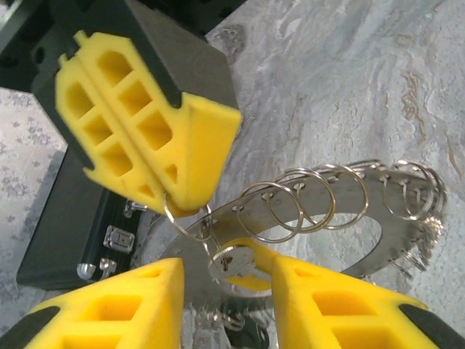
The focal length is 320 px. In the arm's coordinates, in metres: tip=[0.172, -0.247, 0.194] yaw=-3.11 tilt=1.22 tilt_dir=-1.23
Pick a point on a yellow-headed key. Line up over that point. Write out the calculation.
Yellow-headed key: pixel (243, 254)
Where the gripper would land: (404, 342)
Error right in the image: about -0.006 m
Error up in the image: about 0.012 m
Image right, in the arm's axes = (cos(yaw), sin(yaw)) = (cos(-3.11), sin(-3.11)) = (-1.000, -0.032)
Image up, in the arm's axes = (-sin(yaw), cos(yaw)) = (0.032, -1.000)
Move = error right * image right + error up * image up = -0.006 * (-1.000, -0.032) + 0.012 * (0.032, -1.000) = (0.006, -0.012) m
New position = tip + move = (0.172, -0.247) + (0.006, -0.012) = (0.178, -0.259) m
Distance to move = sqrt(0.006^2 + (-0.012)^2) = 0.013 m
Lined up before moving (within 0.02 m)? 0.013 < 0.02, so yes
